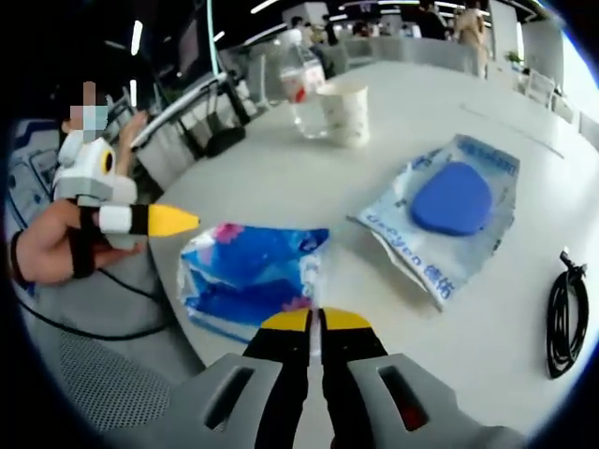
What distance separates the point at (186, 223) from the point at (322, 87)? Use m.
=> 0.234 m
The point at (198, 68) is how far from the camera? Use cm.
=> 32.0 cm
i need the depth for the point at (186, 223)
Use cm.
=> 14.9 cm
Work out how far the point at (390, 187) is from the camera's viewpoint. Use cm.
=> 17.5 cm
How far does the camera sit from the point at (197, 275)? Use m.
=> 0.159 m
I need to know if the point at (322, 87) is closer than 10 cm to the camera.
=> no
